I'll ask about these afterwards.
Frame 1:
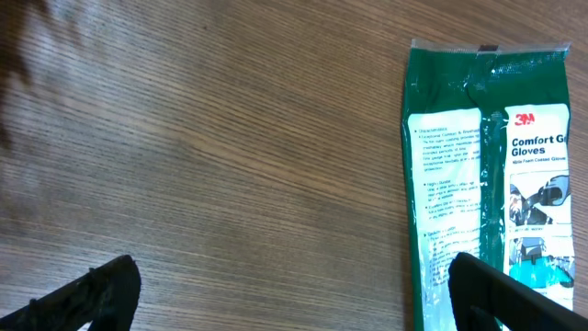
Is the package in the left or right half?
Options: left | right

right

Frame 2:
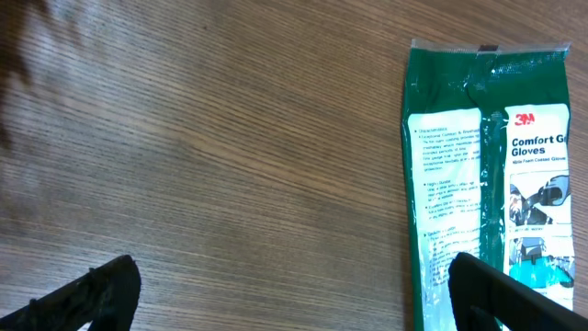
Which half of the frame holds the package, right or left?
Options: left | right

right

